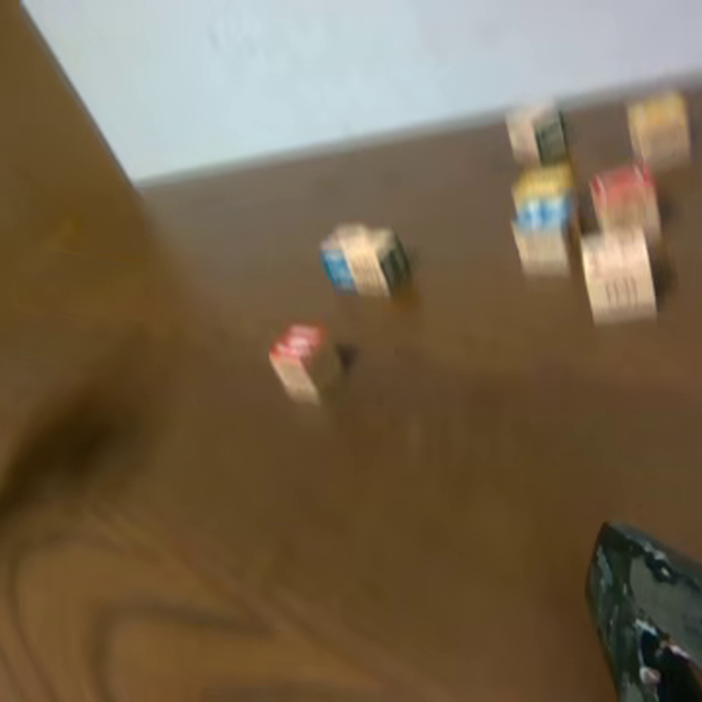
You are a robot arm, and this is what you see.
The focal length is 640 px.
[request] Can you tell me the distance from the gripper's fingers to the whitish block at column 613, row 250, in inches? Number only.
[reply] 12.1
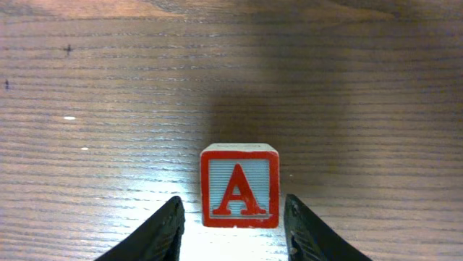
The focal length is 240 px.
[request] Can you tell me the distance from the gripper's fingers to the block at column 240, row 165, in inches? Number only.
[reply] 0.9
